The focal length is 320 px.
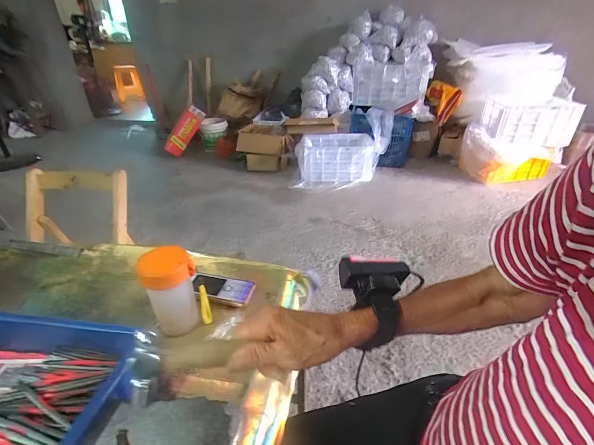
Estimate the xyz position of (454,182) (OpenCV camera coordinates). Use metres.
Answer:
(1.143, -0.289, 2.305)

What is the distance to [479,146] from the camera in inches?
81.62

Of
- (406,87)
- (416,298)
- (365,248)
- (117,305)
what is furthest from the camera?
(406,87)

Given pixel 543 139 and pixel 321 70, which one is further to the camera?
pixel 321 70

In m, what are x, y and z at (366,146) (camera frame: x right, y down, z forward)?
(0.506, -0.560, 2.328)

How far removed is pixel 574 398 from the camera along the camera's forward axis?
0.574 feet

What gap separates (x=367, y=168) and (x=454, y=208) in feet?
2.346

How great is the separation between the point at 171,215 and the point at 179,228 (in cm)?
8.8

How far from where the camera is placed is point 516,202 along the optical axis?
6.412ft

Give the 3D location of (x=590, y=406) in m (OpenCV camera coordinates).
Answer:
(0.154, 0.096, 0.166)

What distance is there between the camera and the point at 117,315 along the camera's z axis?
0.537 m

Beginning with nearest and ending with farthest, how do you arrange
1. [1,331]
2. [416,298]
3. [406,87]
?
1. [416,298]
2. [1,331]
3. [406,87]

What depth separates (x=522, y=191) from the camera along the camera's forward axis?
206.9 centimetres

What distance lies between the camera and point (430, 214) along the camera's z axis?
1.905 m

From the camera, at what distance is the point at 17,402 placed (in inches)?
13.95

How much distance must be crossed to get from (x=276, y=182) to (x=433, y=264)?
1279 millimetres

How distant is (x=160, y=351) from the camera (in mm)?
266

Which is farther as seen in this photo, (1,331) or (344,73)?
(344,73)

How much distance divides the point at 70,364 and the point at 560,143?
2676mm

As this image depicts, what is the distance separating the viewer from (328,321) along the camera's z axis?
295mm

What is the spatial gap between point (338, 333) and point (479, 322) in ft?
0.539

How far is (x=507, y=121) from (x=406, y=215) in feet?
3.003

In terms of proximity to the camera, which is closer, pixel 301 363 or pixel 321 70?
pixel 301 363
